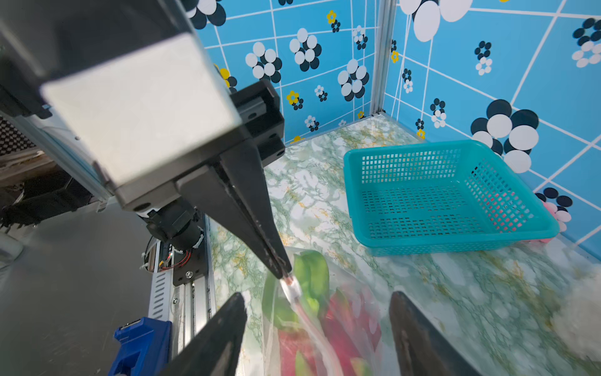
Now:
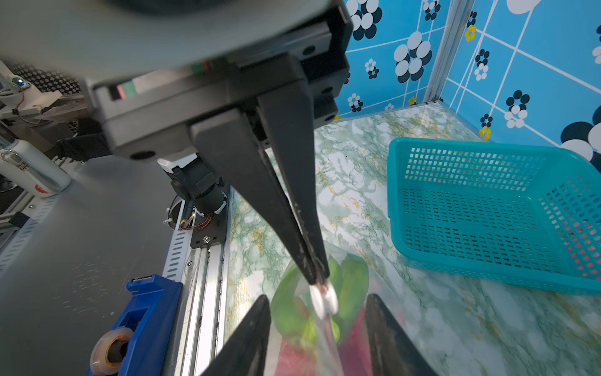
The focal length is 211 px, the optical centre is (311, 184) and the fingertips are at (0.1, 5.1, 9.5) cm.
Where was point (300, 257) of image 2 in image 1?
[266, 258]
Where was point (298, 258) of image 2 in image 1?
[265, 260]
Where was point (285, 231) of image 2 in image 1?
[252, 242]
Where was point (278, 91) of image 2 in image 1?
[233, 149]
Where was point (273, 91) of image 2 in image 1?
[230, 149]
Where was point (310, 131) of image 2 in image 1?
[259, 170]
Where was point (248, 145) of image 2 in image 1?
[217, 186]
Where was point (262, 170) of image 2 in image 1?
[229, 202]
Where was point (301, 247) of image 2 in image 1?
[266, 251]
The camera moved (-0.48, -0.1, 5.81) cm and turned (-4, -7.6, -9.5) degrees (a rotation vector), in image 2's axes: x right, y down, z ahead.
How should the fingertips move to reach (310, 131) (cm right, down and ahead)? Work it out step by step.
In image 1: (259, 170)
Lens distortion: small
Corrected for the turn = (259, 170) rotated by (4, 7.6, 9.5) degrees = (292, 150)
Shift in y = 150 − 131 = 19 px
Pixels from centre = 150 − 184 = -34 px
Depth = (focal length × move down − pixels from centre × move ahead) ÷ shift = (211 × (-0.1) − (-34) × 5.81) ÷ 19 = (-21.1 − (-197.54)) ÷ 19 = 176.44 ÷ 19 = 9.3 cm
Right of the camera ≈ -0.1 cm
Down from the camera ≈ -2.2 cm
Offset = (right, down, depth) − fingertips = (-0.1, -2.2, 9.3) − (0.1, 5.1, 9.5) = (-0.2, -7.3, -0.2) cm
If I closed now, would that point be between the fingertips? no
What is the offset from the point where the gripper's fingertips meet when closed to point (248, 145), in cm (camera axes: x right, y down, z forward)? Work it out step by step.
In image 1: (217, 186)
Lens distortion: small
Corrected for the turn = (217, 186) rotated by (4, 7.6, 9.5) degrees = (251, 159)
Shift in y = 159 − 145 = 14 px
Pixels from centre = 159 − 184 = -25 px
Depth = (focal length × move down − pixels from centre × move ahead) ÷ shift = (211 × (-0.1) − (-25) × 5.81) ÷ 14 = (-21.1 − (-145.25)) ÷ 14 = 124.15 ÷ 14 = 8.9 cm
Right of the camera = (x − centre x) × depth ÷ focal length = (248 − 311) × 8.9 ÷ 211 = -2.7 cm
Down from the camera = (y − centre y) × depth ÷ focal length = (145 − 184) × 8.9 ÷ 211 = -1.6 cm
Offset = (right, down, depth) − fingertips = (-2.7, -1.6, 8.9) − (0.1, 5.1, 9.5) = (-2.8, -6.7, -0.6) cm
If I closed now, would that point be between the fingertips? no
